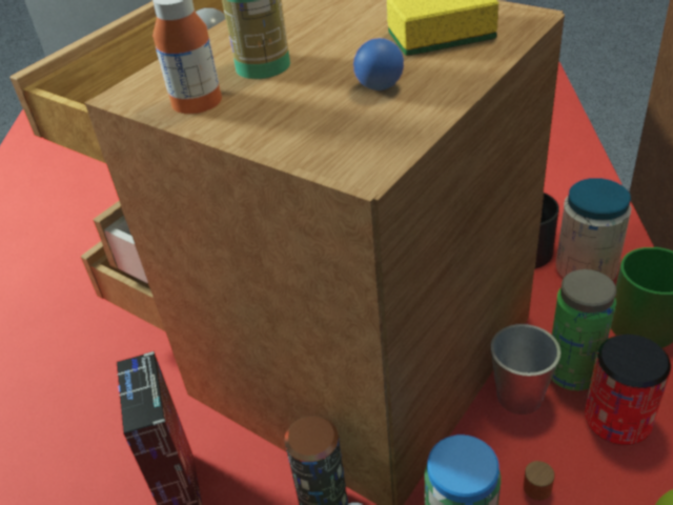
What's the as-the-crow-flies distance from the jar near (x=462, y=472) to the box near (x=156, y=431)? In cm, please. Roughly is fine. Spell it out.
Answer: twenty-nine centimetres
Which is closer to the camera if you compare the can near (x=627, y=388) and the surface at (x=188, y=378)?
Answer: the can near (x=627, y=388)
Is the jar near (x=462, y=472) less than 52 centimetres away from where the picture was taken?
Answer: no
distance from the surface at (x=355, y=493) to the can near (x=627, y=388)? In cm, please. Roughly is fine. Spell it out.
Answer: thirty-one centimetres
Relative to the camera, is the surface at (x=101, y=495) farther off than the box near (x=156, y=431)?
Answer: yes
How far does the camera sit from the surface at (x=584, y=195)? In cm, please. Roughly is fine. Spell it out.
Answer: ninety-six centimetres
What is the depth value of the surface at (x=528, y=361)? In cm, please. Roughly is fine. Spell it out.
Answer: eighty-nine centimetres
